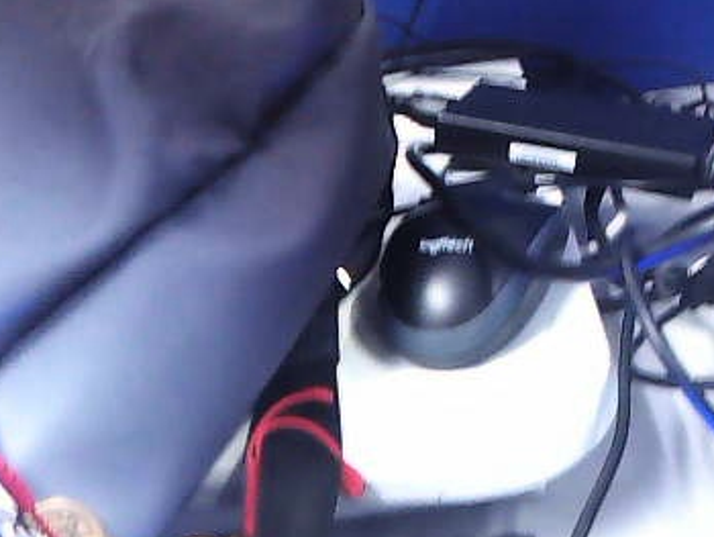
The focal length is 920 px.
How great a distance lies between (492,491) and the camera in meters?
0.29

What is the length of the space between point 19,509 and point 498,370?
159mm

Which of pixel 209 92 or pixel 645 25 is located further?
pixel 645 25

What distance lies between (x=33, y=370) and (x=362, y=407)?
111mm

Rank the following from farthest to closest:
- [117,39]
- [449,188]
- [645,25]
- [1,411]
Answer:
[645,25], [449,188], [117,39], [1,411]

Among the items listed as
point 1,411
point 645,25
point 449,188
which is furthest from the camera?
point 645,25

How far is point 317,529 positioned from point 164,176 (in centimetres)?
11.1

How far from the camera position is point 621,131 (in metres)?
0.45

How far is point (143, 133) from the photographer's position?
0.923ft

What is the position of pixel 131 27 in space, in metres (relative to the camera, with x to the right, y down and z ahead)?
(-0.068, -0.073, 0.293)

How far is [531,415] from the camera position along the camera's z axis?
30.0 centimetres

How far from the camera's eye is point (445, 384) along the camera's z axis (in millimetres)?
321

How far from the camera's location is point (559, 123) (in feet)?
1.51

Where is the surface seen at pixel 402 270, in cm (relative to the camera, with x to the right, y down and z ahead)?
(1.7, 0.1, 33.9)

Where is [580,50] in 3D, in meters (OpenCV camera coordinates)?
(0.175, -0.172, 0.719)

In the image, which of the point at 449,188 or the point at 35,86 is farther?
the point at 449,188

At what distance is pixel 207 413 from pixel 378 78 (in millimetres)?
122

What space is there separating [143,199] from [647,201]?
0.999 ft

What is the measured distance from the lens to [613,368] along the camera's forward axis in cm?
31.4

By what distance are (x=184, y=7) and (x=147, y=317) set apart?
3.90 inches

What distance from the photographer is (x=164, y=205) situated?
277mm

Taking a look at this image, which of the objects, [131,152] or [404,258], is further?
[404,258]

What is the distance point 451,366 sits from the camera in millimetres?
326
